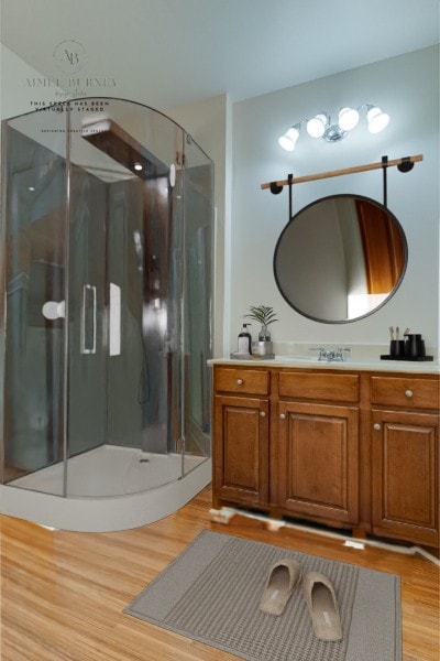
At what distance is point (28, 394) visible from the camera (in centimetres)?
226

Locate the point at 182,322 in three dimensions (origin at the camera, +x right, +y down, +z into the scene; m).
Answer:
(-0.24, -0.05, 2.34)

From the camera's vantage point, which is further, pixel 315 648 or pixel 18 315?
pixel 18 315

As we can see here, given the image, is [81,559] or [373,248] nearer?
[81,559]

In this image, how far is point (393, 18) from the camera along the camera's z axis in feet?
6.48

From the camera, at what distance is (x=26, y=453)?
2.22 m

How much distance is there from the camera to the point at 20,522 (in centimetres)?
193

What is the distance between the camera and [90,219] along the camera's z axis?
7.58 ft

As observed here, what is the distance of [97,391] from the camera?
2357 mm

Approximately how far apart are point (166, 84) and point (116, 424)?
230 centimetres

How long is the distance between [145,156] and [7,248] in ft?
3.15

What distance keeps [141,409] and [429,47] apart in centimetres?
268

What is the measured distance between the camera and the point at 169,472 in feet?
7.11

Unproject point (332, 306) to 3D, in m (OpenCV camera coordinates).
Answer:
(0.70, -0.15, 2.33)

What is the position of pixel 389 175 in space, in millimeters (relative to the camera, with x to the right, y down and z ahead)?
(1000, -910, 2209)

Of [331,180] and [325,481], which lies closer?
[325,481]

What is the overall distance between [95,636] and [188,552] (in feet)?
1.80

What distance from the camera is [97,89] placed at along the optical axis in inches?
104

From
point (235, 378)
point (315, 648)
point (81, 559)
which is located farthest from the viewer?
point (235, 378)

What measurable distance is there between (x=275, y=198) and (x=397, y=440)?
5.48 ft

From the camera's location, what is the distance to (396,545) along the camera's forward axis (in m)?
1.76

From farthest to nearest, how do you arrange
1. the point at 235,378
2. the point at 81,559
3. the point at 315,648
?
the point at 235,378
the point at 81,559
the point at 315,648

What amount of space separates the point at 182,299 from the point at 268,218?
0.83 meters
